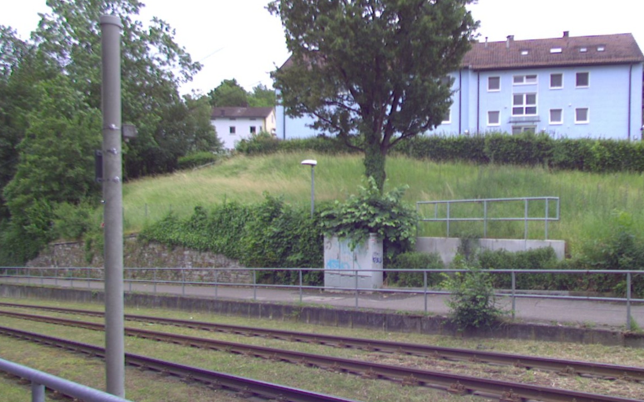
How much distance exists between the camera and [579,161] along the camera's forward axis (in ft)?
101

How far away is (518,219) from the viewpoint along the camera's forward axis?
1389cm

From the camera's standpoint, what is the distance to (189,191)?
29.4 meters

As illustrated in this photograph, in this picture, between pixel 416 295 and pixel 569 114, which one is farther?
pixel 569 114

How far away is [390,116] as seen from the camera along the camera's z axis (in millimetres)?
22991

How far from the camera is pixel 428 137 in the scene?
36787 millimetres

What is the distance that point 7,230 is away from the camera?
40.6 m

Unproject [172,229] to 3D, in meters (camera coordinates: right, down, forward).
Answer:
(-6.39, 1.25, 25.15)

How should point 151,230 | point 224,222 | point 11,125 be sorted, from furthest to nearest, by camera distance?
point 11,125, point 151,230, point 224,222

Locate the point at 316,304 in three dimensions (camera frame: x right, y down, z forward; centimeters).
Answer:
(-11, 237, 1311)

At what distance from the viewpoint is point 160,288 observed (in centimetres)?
2010

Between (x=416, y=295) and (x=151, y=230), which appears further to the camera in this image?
(x=151, y=230)

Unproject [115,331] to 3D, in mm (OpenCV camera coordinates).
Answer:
(-4698, 2925, 13291)

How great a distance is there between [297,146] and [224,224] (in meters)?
21.4

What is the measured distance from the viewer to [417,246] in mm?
15987

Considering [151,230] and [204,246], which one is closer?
[204,246]

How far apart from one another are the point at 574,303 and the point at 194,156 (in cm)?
4384

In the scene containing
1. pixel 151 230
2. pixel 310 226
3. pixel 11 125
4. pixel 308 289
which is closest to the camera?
pixel 308 289

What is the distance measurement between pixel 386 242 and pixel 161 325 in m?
6.35

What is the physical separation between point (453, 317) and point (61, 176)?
115 feet

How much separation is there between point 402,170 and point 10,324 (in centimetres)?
2104

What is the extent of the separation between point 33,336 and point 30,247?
94.2ft

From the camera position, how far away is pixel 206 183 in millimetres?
31456
